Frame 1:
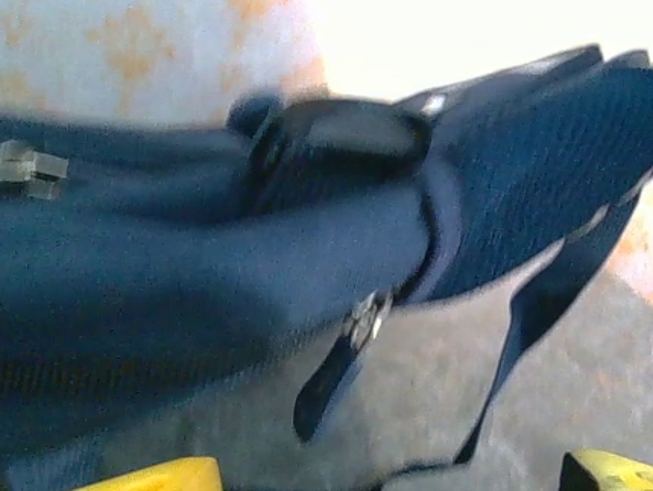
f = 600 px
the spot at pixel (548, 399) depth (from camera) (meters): 0.395
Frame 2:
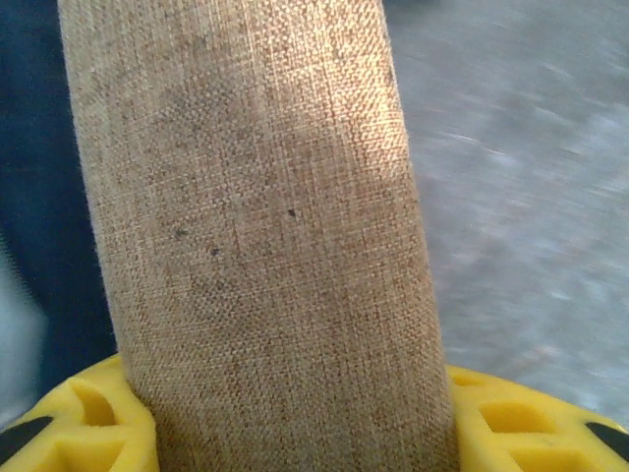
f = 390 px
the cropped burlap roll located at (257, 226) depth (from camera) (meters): 0.063
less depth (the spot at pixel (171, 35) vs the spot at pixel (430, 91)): spot at pixel (171, 35)
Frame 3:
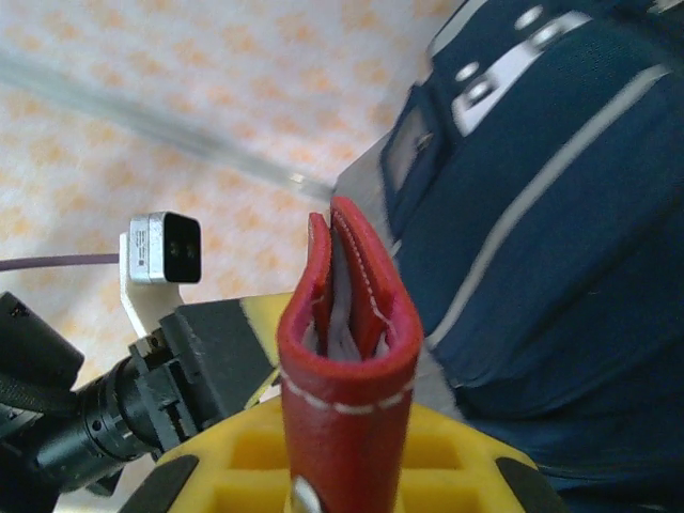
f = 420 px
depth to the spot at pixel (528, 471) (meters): 0.060
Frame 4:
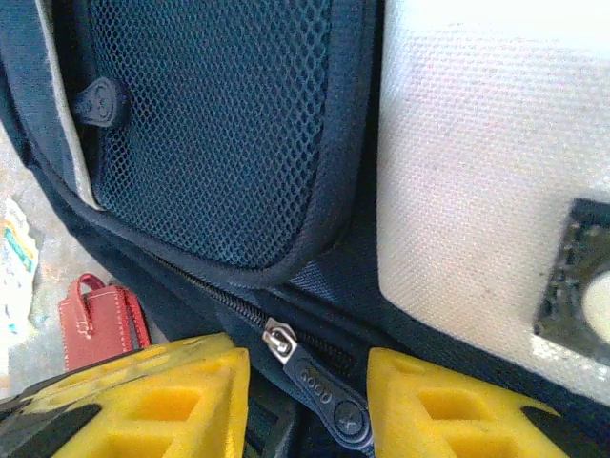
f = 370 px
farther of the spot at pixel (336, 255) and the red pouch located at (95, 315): red pouch located at (95, 315)
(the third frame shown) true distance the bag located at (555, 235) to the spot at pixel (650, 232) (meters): 0.046
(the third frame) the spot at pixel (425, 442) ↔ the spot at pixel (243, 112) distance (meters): 0.770
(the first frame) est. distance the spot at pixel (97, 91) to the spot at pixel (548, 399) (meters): 0.383
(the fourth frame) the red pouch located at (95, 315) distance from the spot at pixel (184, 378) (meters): 0.183
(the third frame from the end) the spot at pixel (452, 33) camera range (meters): 0.187
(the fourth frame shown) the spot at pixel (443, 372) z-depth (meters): 0.076
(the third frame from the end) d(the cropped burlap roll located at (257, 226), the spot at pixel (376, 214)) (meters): 0.020
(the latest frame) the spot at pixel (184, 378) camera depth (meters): 0.073
